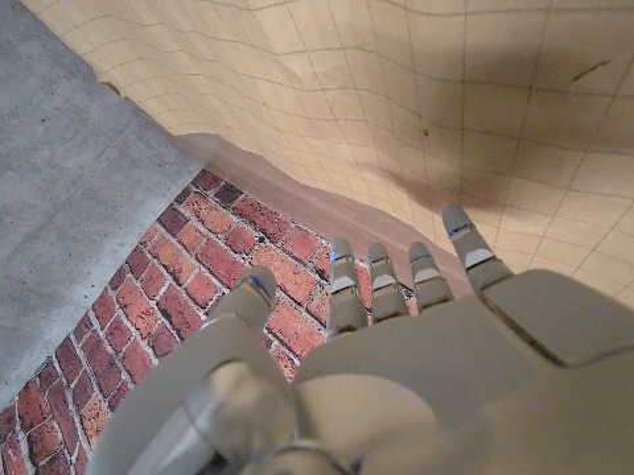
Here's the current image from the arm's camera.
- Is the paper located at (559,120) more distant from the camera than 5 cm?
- yes
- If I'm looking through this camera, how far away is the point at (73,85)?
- 74.0 cm
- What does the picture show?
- A grey robotic hand reaches over a red brick-patterned surface, beside a grey concrete-like area and a wrinkled tan sheet with a dark grid.
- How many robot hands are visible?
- There is one robot hand.
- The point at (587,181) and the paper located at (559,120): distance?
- 3.7 cm
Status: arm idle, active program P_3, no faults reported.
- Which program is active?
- P_3
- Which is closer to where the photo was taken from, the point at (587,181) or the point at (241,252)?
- the point at (587,181)
